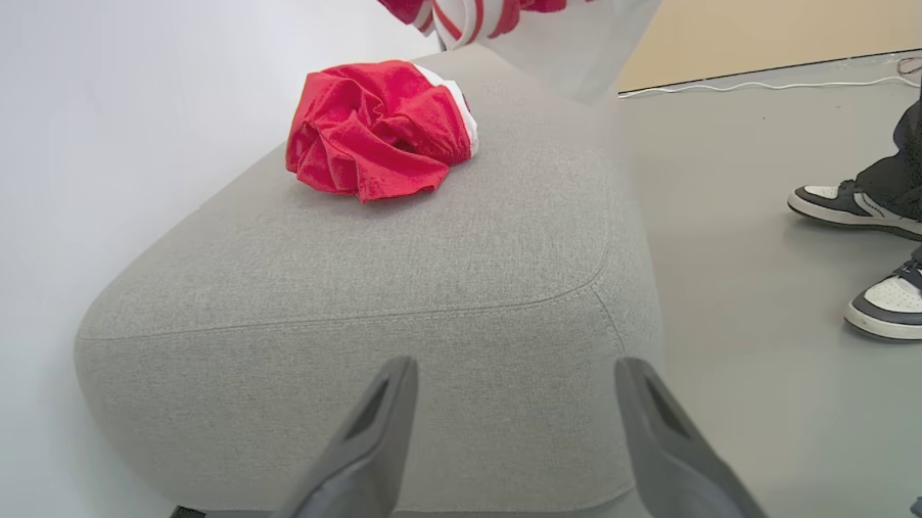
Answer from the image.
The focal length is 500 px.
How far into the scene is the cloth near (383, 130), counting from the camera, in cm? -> I'd say 44.7cm.
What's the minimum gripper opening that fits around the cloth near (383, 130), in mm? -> Somewhere near 170mm.
